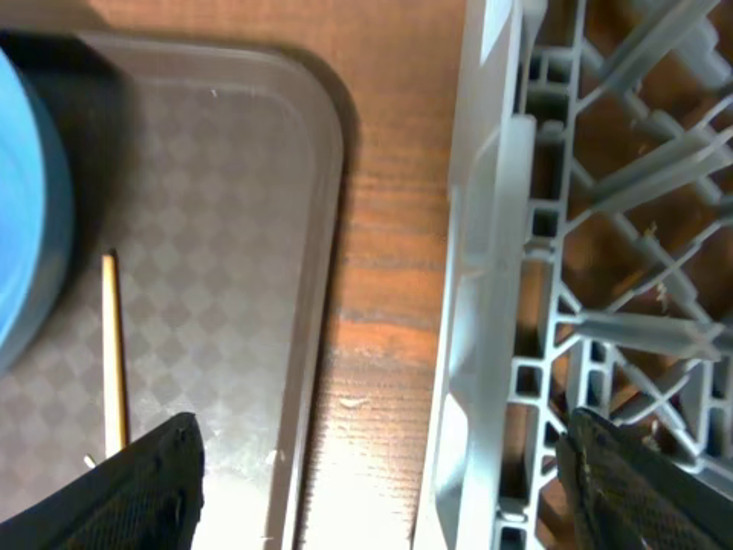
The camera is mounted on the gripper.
Need depth of the point at (530, 494) from the camera. Answer in a sentence.
Measured from the camera, the point at (530, 494) is 8.0 inches away.
Is the point at (419, 90) nearer than 7 inches to the camera or not? Return a boolean.
false
Can you tell how far the point at (715, 193) is from the camera? Answer in a sentence.
The point at (715, 193) lies at roughly 8.0 inches from the camera.
Would you say the point at (455, 196) or the point at (361, 265) is farther from the camera? Answer in a sentence.
Comparing the point at (361, 265) and the point at (455, 196), the more distant object is the point at (361, 265).
Where along the depth axis is the point at (701, 301), counting from the camera? Answer in a sentence.
The camera is separated from the point at (701, 301) by 8.3 inches.
How far does the camera sit from the point at (257, 521)? Answer in a sentence.
The distance from the camera to the point at (257, 521) is 8.9 inches.
Report the point-to-point distance between the point at (715, 193) and the point at (701, 301). Answer in a sentence.
The Euclidean distance from the point at (715, 193) to the point at (701, 301) measures 1.8 inches.
How far is the point at (530, 494) from the point at (455, 196)? Reply in plain English.
Straight-line distance, the point at (530, 494) to the point at (455, 196): 5.0 inches.
